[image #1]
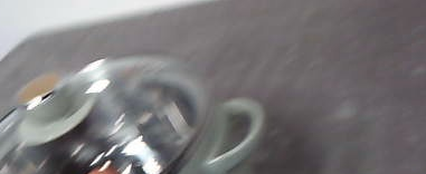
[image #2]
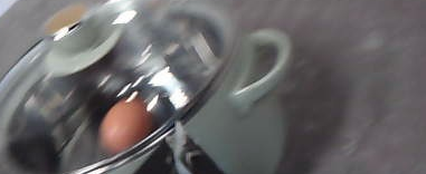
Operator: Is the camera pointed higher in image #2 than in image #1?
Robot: No
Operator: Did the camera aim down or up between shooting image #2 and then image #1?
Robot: Up
